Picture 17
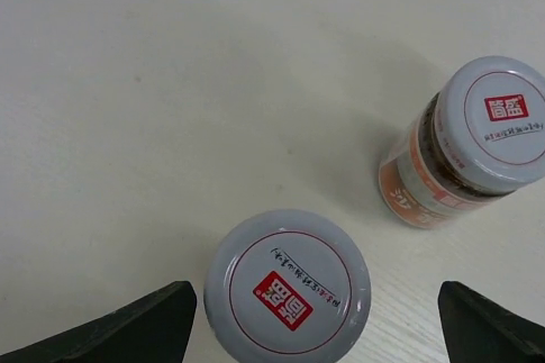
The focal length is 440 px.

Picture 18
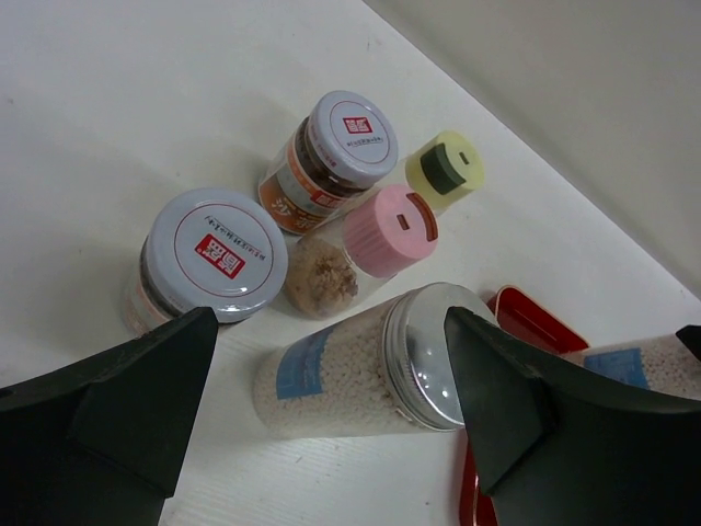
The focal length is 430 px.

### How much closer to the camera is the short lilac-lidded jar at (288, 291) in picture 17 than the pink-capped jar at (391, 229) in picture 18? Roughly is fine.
3 inches

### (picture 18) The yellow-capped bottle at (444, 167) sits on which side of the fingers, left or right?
right

